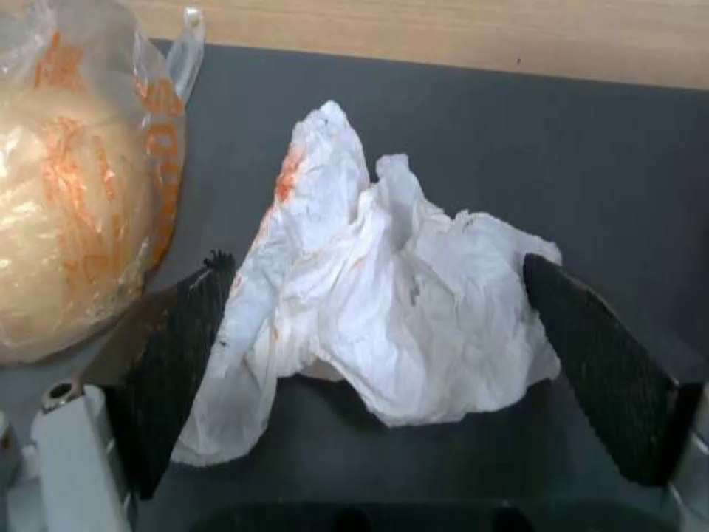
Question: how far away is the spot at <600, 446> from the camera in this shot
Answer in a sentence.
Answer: Looking through the camera, the spot at <600, 446> is about 4.4in away.

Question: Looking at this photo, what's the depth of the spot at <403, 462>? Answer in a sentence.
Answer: From the lens, the spot at <403, 462> is about 4.2in away.

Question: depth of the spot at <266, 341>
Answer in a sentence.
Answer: Seen from the camera, the spot at <266, 341> lies at a depth of 4.1in.

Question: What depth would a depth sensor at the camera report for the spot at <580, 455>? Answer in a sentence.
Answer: From where the picture was taken, the spot at <580, 455> is about 4.4in away.

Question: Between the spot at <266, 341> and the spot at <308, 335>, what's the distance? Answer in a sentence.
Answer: From the spot at <266, 341> to the spot at <308, 335> it is 0.6in.

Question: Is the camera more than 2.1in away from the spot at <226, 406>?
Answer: Yep.

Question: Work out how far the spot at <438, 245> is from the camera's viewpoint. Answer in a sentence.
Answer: In camera coordinates, the spot at <438, 245> has a depth of 4.6in.

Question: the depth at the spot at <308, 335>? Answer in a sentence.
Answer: Judging by eye, the spot at <308, 335> is 3.8in from the camera.

